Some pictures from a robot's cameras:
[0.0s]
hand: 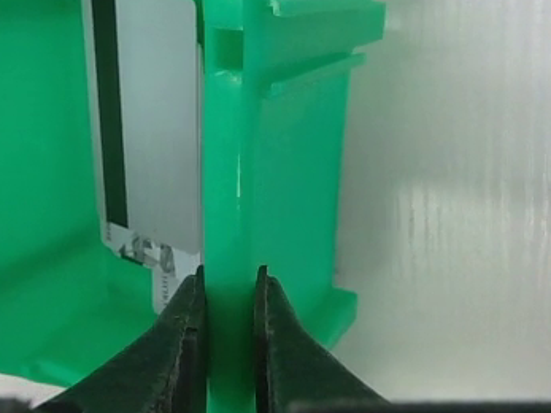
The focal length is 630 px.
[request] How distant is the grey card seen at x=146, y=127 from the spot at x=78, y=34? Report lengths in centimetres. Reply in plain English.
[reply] The estimated distance from the grey card seen at x=146, y=127 to the spot at x=78, y=34 is 4.0 cm.
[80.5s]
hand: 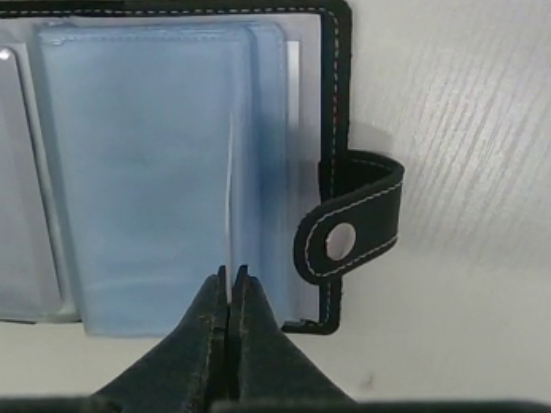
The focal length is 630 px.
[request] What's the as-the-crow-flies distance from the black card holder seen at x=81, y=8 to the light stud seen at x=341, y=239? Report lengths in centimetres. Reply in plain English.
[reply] The distance of the black card holder seen at x=81, y=8 from the light stud seen at x=341, y=239 is about 9.3 cm.
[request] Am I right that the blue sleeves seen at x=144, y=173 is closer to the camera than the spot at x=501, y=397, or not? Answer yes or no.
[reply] Yes.
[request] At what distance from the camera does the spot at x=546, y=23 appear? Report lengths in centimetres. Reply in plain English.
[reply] Seen from the camera, the spot at x=546, y=23 lies at a depth of 15.9 cm.
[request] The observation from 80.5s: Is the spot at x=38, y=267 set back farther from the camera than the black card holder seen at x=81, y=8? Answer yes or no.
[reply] Yes.
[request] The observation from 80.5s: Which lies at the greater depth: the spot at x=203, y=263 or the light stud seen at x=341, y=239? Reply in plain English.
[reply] Out of the spot at x=203, y=263 and the light stud seen at x=341, y=239, the one further from the camera is the spot at x=203, y=263.
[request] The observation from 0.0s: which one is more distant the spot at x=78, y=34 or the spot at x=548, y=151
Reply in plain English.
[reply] Given the spot at x=78, y=34 and the spot at x=548, y=151, the farther one from the lens is the spot at x=78, y=34.
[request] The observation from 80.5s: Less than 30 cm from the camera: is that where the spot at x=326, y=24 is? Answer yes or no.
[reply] Yes.
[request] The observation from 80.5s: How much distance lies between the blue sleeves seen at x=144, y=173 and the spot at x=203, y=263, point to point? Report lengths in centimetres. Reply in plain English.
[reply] A straight line from the blue sleeves seen at x=144, y=173 to the spot at x=203, y=263 would be 3.2 cm long.
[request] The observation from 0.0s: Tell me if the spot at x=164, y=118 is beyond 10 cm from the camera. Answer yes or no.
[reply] Yes.
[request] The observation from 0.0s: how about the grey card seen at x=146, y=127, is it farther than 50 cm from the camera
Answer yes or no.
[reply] No.
